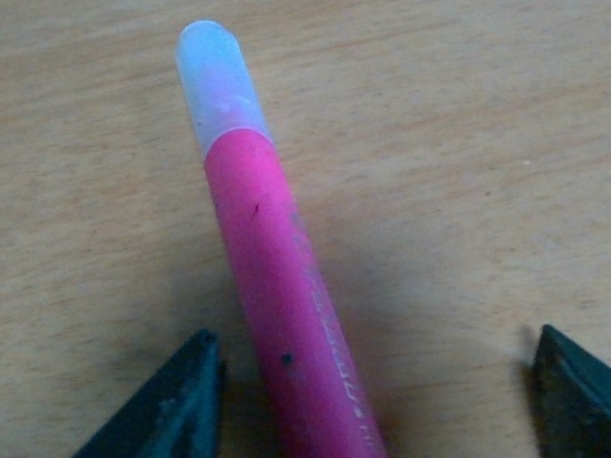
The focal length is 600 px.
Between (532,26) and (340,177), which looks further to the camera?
(532,26)

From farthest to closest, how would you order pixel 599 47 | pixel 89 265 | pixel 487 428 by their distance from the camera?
pixel 599 47 → pixel 89 265 → pixel 487 428

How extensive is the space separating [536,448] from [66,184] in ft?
0.351

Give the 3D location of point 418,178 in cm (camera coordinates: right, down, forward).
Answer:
(2.4, -1.1, 12.6)

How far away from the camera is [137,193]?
0.129 m

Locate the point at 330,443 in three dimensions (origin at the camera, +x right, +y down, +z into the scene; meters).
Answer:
(0.004, 0.031, 0.085)

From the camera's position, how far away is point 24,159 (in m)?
0.136

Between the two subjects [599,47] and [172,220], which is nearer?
[172,220]

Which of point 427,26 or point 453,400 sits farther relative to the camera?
point 427,26

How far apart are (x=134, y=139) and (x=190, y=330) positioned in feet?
0.166

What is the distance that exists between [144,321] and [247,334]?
0.020m

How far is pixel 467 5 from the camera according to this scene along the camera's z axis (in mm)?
158

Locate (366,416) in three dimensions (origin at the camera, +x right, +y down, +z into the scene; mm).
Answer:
(9, 28, 89)

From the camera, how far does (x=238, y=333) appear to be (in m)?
0.110

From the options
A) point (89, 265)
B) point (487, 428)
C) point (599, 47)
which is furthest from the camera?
point (599, 47)

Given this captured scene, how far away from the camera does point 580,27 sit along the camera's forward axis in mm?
151

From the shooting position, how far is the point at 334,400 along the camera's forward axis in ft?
0.289

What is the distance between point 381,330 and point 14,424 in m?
0.067

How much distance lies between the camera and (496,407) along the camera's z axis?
0.327 ft

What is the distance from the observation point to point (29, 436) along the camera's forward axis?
10.2 cm

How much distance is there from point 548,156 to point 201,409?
9.0 cm

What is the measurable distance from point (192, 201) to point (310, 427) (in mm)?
59

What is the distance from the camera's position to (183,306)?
114mm
